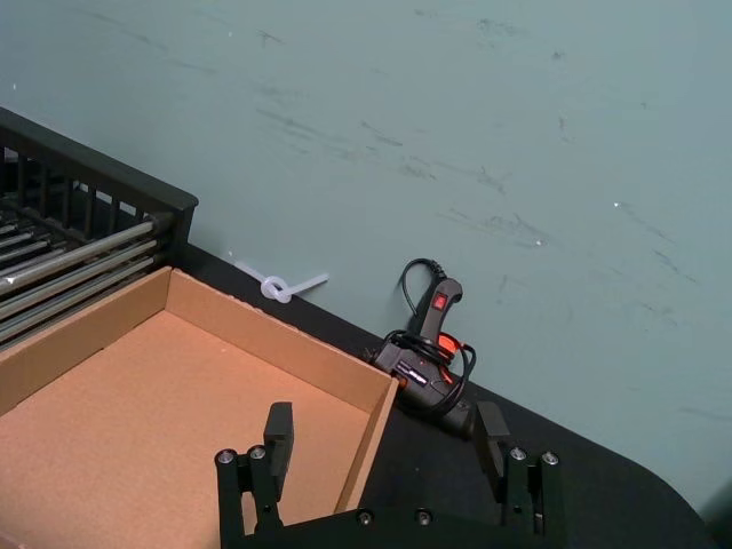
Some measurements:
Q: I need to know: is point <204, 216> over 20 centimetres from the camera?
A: yes
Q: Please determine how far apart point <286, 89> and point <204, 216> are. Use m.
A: 0.157 metres or so.
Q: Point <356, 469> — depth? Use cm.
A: 26.8 centimetres.
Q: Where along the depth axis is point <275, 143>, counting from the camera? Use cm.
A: Point <275, 143> sits about 40.8 centimetres away.
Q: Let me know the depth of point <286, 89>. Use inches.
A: 15.3 inches from the camera.
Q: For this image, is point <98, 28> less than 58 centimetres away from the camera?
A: yes
